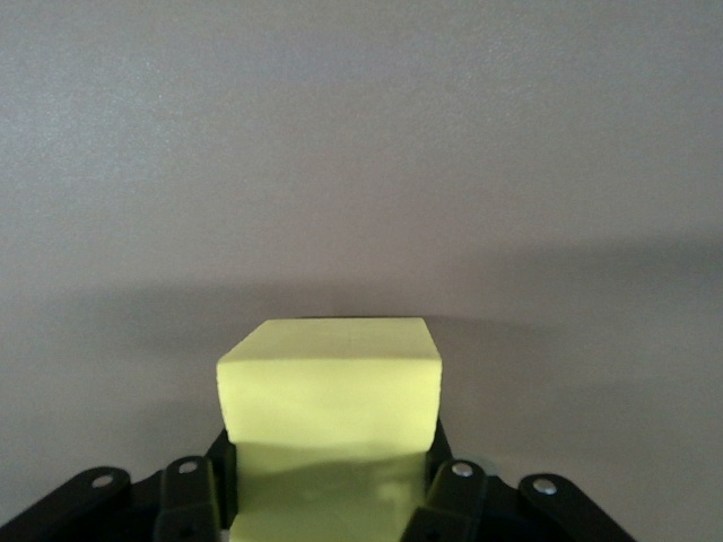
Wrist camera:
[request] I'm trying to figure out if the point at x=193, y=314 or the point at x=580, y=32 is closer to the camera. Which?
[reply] the point at x=580, y=32
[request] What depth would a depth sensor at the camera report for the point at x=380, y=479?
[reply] approximately 12.3 cm
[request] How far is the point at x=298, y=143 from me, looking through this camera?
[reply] approximately 17.6 cm
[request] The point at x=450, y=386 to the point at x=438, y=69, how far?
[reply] approximately 13.2 cm
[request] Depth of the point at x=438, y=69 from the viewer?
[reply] approximately 16.8 cm
